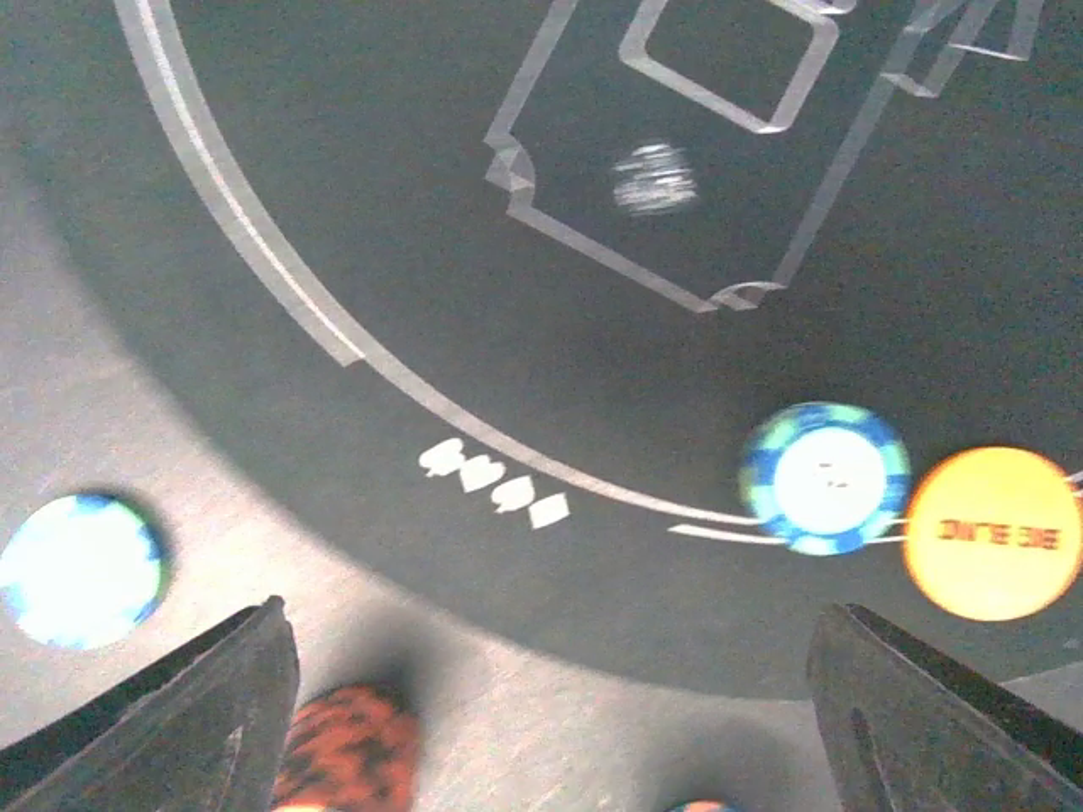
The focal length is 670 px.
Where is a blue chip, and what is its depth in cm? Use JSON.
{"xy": [824, 472], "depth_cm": 17.4}
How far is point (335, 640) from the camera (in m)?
0.188
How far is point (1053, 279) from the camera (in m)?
0.182
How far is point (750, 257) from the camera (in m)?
0.180
